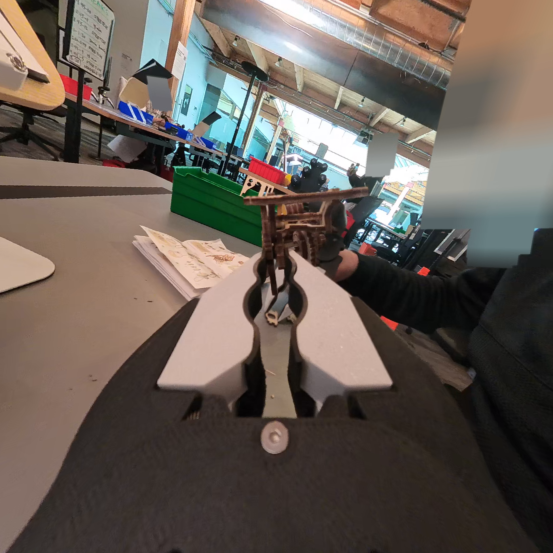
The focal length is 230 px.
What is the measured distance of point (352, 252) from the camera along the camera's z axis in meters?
0.415

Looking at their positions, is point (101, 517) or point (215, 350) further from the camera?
point (215, 350)

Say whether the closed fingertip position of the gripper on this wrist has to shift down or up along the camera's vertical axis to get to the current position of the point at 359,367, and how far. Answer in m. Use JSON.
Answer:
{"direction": "down", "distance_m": 0.042}

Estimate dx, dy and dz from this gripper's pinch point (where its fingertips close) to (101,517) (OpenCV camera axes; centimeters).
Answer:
(-3.0, 5.6, -11.2)

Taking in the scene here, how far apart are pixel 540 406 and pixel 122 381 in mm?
314

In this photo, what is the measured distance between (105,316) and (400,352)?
260mm

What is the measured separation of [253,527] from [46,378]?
20.5 cm

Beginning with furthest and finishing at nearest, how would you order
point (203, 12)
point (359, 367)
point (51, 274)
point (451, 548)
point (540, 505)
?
point (203, 12) → point (51, 274) → point (540, 505) → point (359, 367) → point (451, 548)

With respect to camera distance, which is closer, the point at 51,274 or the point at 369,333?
the point at 369,333

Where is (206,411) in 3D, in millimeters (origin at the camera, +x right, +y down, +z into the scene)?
(-17, 33, 57)

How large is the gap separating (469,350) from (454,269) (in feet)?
7.153

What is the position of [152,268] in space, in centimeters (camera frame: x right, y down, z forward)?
(-17.7, -1.2, 33.1)

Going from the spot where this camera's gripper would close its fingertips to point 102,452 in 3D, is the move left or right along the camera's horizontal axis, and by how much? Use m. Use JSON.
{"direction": "left", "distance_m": 0.038}

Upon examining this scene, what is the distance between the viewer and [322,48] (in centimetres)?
349.5

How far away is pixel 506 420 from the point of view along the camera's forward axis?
22.0 centimetres

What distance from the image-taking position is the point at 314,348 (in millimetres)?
73

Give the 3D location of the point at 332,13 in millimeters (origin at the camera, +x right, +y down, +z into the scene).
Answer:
(699, -3294, 2911)

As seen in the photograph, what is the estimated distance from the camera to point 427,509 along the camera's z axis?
0.132 feet

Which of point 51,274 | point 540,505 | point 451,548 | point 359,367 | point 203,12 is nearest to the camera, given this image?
point 451,548

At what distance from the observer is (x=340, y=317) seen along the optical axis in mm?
85

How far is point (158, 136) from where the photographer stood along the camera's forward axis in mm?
2628

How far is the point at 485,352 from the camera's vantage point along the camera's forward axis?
27.7 cm

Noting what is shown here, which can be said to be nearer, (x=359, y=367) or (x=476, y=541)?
(x=476, y=541)

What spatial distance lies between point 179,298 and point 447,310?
0.431m

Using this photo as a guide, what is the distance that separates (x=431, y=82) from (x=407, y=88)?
507 millimetres

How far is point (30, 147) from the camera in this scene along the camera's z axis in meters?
2.535

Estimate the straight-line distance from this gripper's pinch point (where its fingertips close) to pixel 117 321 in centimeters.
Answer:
18.5
